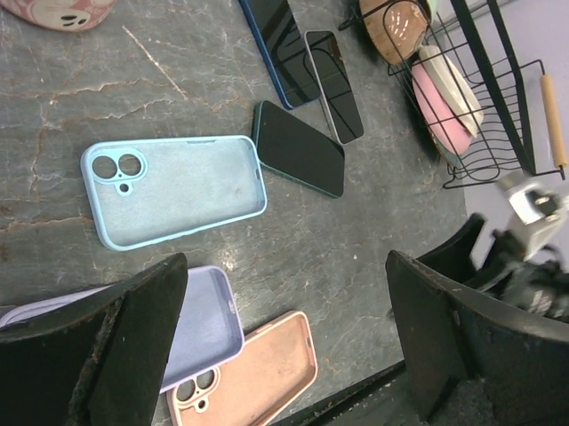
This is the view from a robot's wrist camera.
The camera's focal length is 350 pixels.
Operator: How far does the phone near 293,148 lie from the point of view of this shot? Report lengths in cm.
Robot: That's 37.5 cm.
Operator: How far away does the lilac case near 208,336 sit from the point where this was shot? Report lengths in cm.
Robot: Roughly 27.3 cm from the viewpoint.
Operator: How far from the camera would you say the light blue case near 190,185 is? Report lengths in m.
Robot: 0.288 m, roughly.
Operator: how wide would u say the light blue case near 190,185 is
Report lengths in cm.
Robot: Best guess: 7.7 cm.
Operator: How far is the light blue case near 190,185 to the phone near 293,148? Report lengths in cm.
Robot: I get 13.2 cm.
